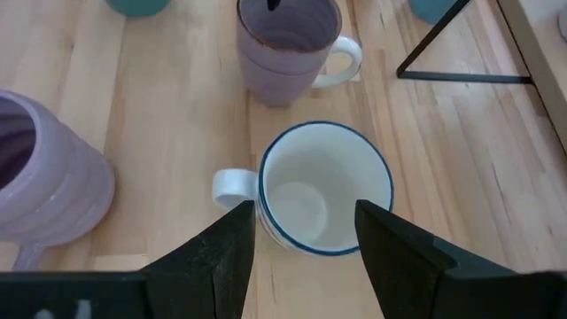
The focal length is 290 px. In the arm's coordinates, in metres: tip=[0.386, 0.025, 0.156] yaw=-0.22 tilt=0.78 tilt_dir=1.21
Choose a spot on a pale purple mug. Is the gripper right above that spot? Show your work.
Pale purple mug: at (56, 172)
Going straight down, the gripper lands at: (284, 237)
Gap right in the picture ≈ -0.137 m
Gap up in the picture ≈ 0.034 m
Picture right, in the arm's axes = (cos(yaw), sin(yaw)) = (cos(-0.22), sin(-0.22)) = (0.976, -0.218)
Picture up, in the arm's axes = (-sin(yaw), cos(yaw)) = (0.218, 0.976)
Move = gap right × picture right + gap up × picture up = -0.137 × (0.976, -0.218) + 0.034 × (0.218, 0.976) = (-0.126, 0.063) m
Target = tip + move = (0.386, 0.025) + (-0.126, 0.063) = (0.260, 0.088) m
Length of the move = √((-0.126)² + 0.063²) = 0.141 m
Lined up (within 0.02 m)? 0.141 ≥ 0.02, so no
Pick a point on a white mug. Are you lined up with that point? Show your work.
White mug: at (323, 167)
Going straight down, the gripper lands at: (284, 237)
Gap right in the picture ≈ 0.040 m
Gap up in the picture ≈ 0.065 m
Picture right, in the arm's axes = (cos(yaw), sin(yaw)) = (cos(-0.22), sin(-0.22)) = (0.976, -0.218)
Picture up, in the arm's axes = (-sin(yaw), cos(yaw)) = (0.218, 0.976)
Move = gap right × picture right + gap up × picture up = 0.040 × (0.976, -0.218) + 0.065 × (0.218, 0.976) = (0.053, 0.055) m
Target = tip + move = (0.386, 0.025) + (0.053, 0.055) = (0.439, 0.080) m
Length of the move = √(0.053² + 0.055²) = 0.076 m
Lined up (within 0.02 m)? 0.076 ≥ 0.02, so no
